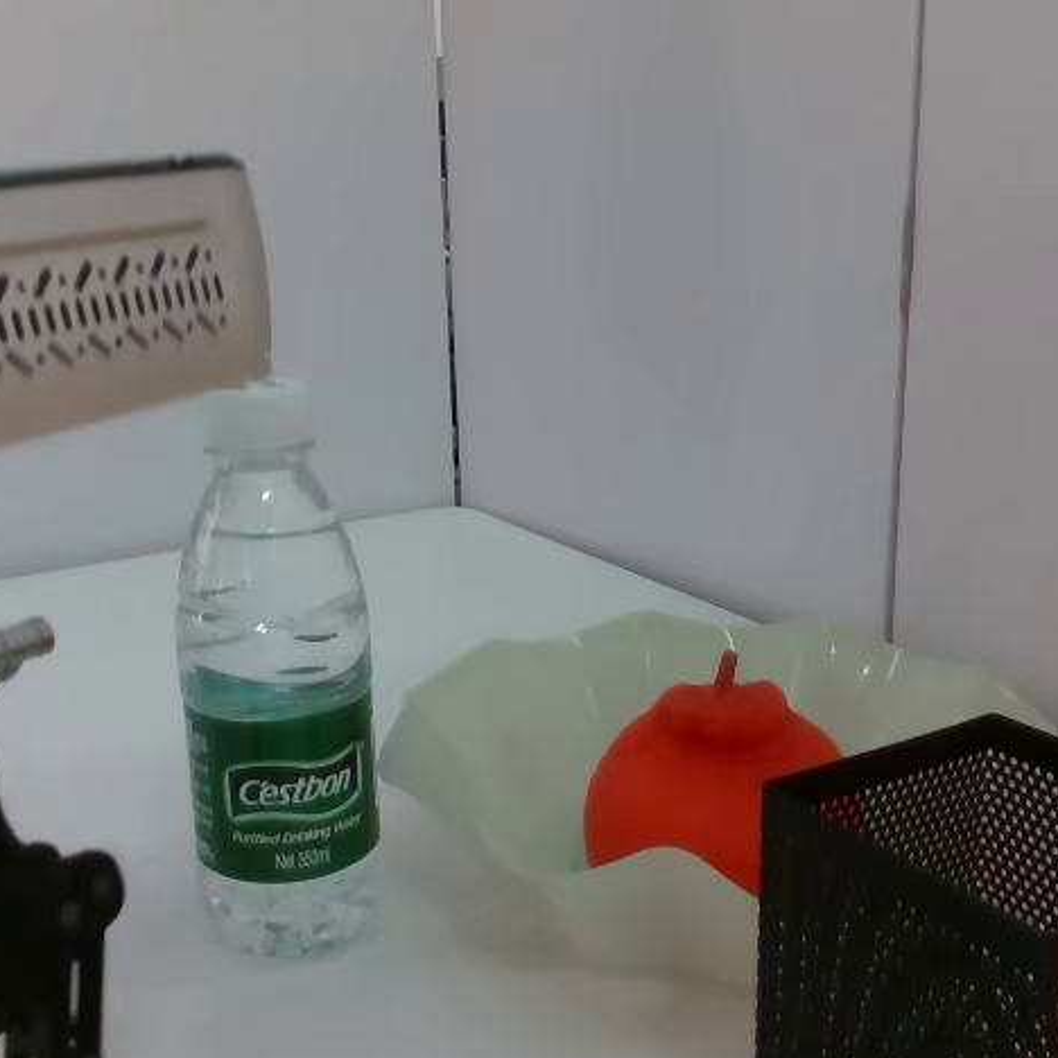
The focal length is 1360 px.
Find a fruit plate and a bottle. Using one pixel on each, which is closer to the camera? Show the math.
Fruit plate: pixel (489, 749), depth ≈ 50.3 cm
Bottle: pixel (279, 704), depth ≈ 40.7 cm
Comparison: 40.7 < 50.3
Answer: bottle
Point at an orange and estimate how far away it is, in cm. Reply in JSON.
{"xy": [704, 781], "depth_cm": 42.2}
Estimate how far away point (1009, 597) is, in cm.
59.7
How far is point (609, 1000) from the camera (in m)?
0.406
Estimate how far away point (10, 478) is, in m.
0.864
